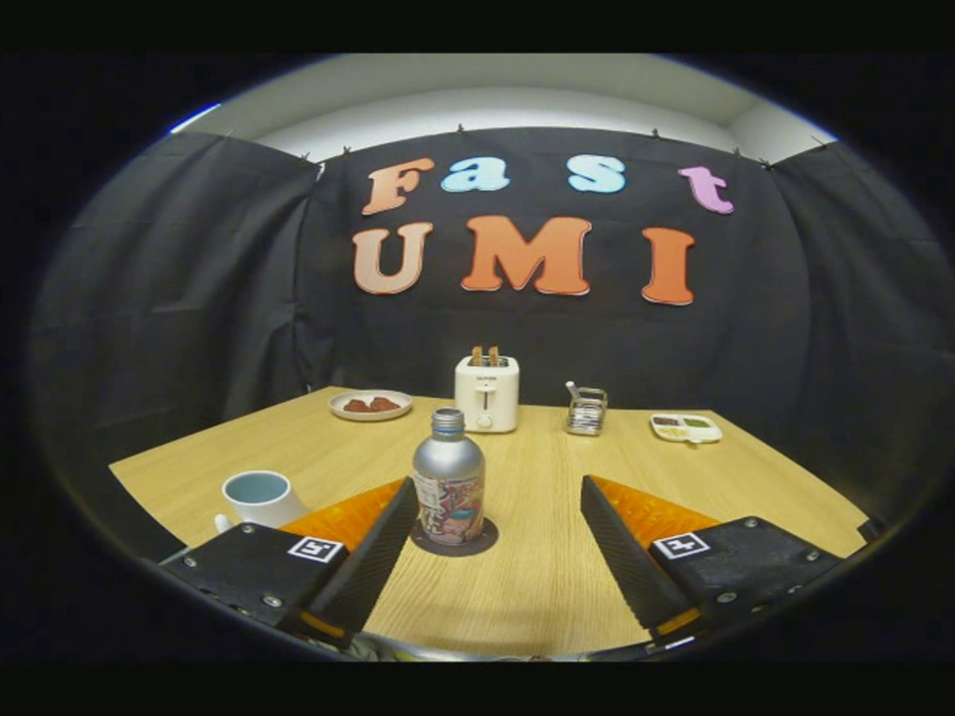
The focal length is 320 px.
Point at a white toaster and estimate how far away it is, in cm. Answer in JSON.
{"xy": [486, 393], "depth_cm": 69.0}
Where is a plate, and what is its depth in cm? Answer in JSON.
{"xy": [370, 404], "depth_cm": 84.6}
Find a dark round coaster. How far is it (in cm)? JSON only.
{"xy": [469, 548], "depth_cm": 30.3}
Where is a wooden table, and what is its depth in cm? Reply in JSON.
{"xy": [540, 577], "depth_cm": 25.3}
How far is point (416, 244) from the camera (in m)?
0.976
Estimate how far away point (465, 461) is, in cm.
28.9
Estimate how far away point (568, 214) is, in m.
0.857
